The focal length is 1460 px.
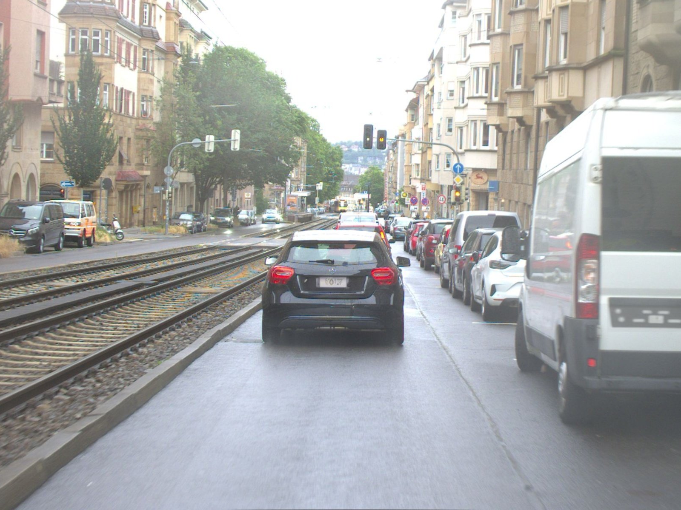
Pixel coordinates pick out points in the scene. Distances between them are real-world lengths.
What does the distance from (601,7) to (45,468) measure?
38.2 metres

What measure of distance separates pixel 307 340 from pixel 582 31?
28.9 meters

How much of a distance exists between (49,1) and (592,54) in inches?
1232

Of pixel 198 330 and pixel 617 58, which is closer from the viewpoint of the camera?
pixel 198 330

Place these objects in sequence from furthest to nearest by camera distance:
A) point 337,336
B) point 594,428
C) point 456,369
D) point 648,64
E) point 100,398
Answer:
point 648,64 → point 337,336 → point 456,369 → point 100,398 → point 594,428

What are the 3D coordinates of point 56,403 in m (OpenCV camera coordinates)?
(-2.41, 1.25, 12.36)

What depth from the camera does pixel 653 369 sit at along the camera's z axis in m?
10.3

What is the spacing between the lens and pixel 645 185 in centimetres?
1033

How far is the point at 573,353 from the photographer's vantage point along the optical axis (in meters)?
11.6

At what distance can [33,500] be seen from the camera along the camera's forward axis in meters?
7.91

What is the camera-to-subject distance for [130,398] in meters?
12.0

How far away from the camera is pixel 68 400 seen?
1275 centimetres

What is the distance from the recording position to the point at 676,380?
10280 millimetres

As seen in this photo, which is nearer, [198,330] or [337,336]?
[337,336]

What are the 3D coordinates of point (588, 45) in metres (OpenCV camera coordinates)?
(7.54, -6.33, 44.28)

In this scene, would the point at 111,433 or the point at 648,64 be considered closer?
the point at 111,433

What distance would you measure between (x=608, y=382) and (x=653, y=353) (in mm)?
387

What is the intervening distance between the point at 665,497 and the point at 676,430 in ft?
8.69

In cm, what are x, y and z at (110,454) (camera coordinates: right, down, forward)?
(-149, 129, 950)

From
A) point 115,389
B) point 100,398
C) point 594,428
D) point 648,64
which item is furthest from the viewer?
point 648,64

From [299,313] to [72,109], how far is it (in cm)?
5728

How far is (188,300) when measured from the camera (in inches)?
1220

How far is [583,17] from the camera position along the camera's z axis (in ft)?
145
